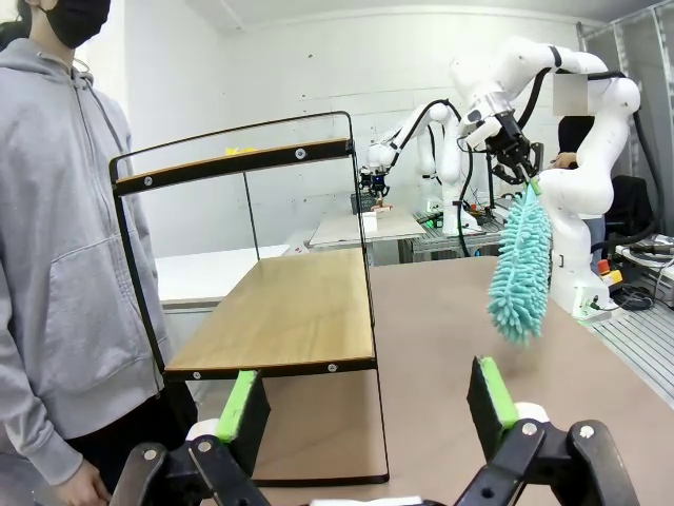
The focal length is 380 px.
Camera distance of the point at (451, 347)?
Roughly 62.2 cm from the viewpoint.
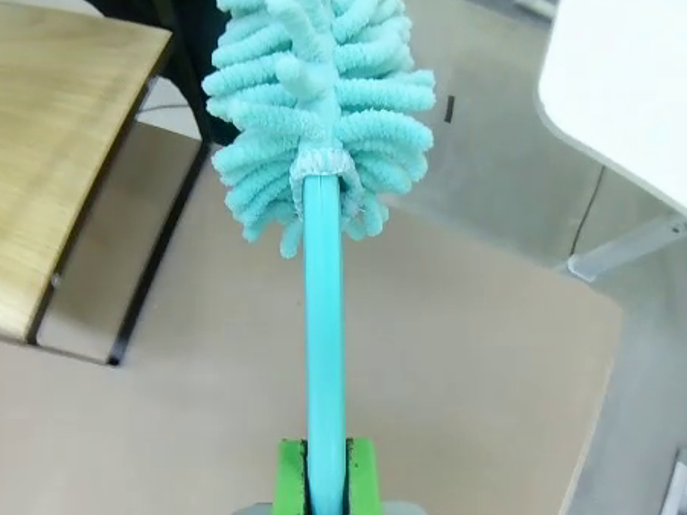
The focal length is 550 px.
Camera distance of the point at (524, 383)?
Roughly 43.8 cm from the viewpoint.
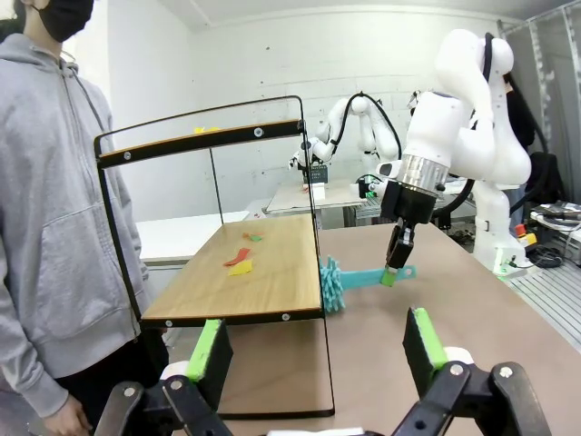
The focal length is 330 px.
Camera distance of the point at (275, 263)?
Roughly 44.3 cm from the viewpoint.
